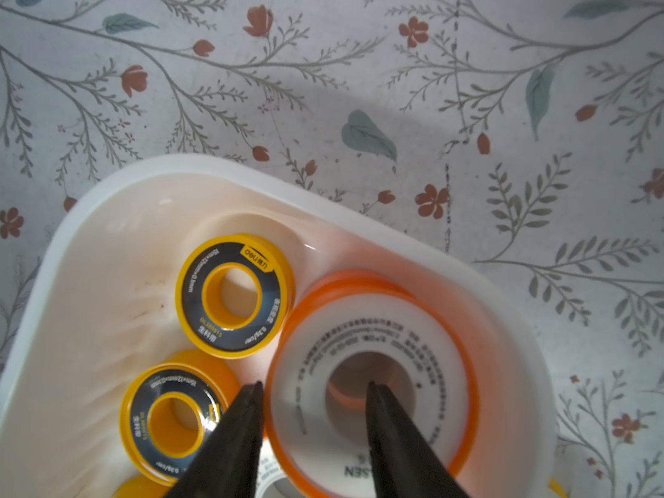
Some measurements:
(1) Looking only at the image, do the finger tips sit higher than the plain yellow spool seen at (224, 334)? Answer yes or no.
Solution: No.
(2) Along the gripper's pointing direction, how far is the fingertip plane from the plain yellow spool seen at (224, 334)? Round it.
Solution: Roughly 4 centimeters ahead of the tips.
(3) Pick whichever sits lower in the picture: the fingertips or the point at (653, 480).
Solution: In the picture, the point at (653, 480) appears lower than the fingertips.
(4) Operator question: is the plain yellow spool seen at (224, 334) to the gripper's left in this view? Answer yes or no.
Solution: yes
